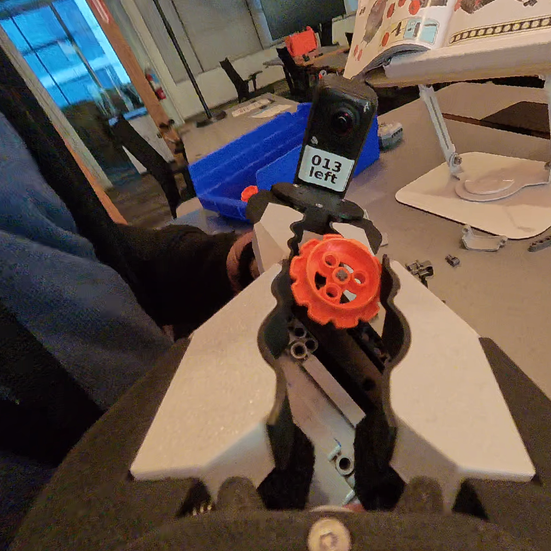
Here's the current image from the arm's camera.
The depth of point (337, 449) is 0.125 metres.
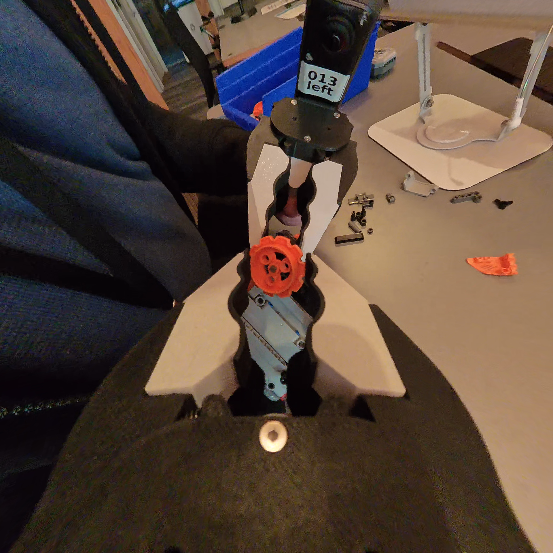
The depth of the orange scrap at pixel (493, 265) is 0.262 metres.
